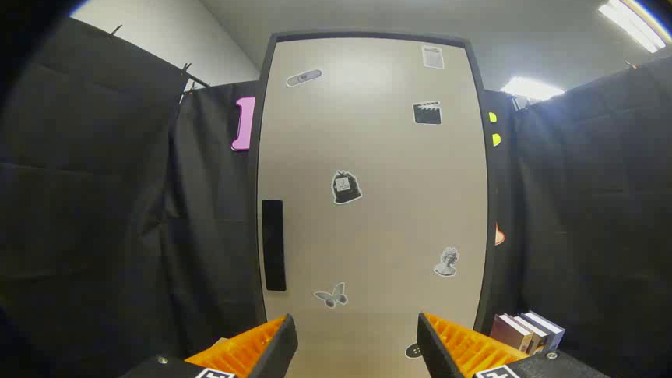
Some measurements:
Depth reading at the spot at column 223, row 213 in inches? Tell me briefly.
I'd say 36.9 inches.
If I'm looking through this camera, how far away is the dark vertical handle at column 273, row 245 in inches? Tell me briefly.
Roughly 12.0 inches.
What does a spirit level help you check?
It helps you check whether a surface is level or upright.
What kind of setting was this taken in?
It was taken indoors, in an area closed off by black curtains under bright ceiling lights.
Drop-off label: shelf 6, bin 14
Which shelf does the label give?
The label gives shelf 6.
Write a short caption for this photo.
A gripper with orange pads faces a tall pale panel dotted with stickers.
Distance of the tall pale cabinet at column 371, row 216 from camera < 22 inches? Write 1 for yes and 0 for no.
1
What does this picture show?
It shows a tall beige door-like panel with a dark vertical strip and several stickers, with black curtains on both sides and gripper fingers at the bottom.
